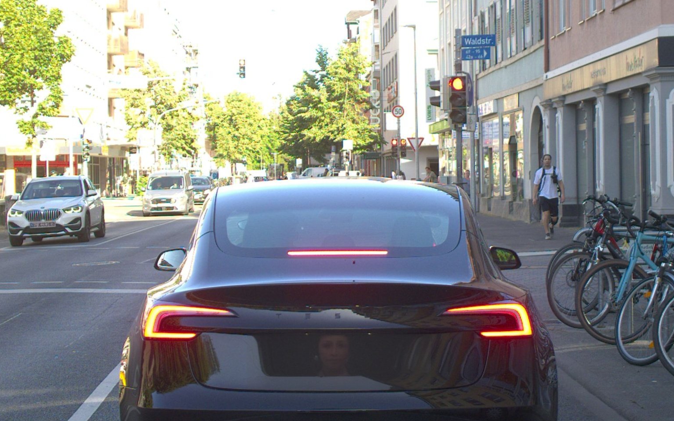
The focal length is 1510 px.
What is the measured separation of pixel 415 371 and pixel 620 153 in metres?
27.2

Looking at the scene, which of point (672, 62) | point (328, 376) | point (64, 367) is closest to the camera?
point (328, 376)

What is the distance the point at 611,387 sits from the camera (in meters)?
10.4

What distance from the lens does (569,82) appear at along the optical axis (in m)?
38.2

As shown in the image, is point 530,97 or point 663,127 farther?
point 530,97

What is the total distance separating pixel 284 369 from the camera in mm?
5748

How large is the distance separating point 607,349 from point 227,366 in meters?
7.15

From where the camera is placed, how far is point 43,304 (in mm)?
17349

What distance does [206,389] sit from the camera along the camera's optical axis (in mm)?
5748

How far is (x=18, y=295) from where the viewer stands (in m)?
18.7

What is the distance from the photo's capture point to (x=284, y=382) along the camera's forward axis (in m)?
5.71

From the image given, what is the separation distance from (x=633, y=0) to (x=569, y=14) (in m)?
8.31

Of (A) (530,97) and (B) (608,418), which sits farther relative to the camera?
(A) (530,97)

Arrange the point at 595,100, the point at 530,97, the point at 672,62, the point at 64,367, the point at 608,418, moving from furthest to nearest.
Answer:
the point at 530,97 > the point at 595,100 > the point at 672,62 > the point at 64,367 > the point at 608,418

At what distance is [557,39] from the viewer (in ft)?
131

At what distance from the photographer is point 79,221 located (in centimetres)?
3446

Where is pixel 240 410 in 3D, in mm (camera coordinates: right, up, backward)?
(-360, -738, -5624)

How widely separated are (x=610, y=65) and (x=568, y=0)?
639 cm

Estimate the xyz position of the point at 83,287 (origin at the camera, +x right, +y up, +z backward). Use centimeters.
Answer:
(-329, -99, -1955)

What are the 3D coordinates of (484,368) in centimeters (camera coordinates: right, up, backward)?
(56, -60, -578)

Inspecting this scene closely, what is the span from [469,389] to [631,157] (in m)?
27.3

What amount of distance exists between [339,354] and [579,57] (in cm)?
3208

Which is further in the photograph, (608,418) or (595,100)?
(595,100)
